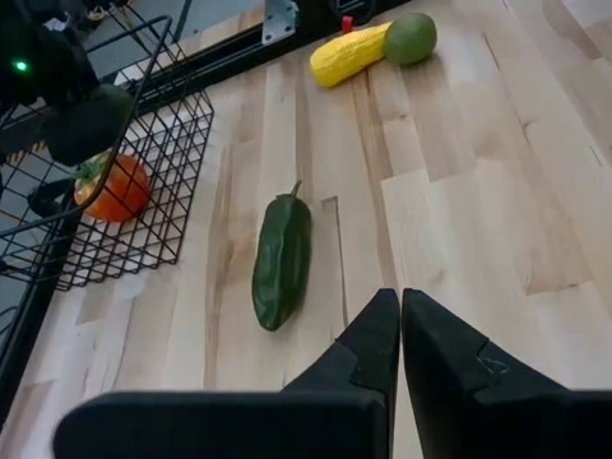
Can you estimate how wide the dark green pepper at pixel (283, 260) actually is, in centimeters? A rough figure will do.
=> 5 centimeters
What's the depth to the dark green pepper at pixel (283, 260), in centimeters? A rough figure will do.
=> 34 centimeters
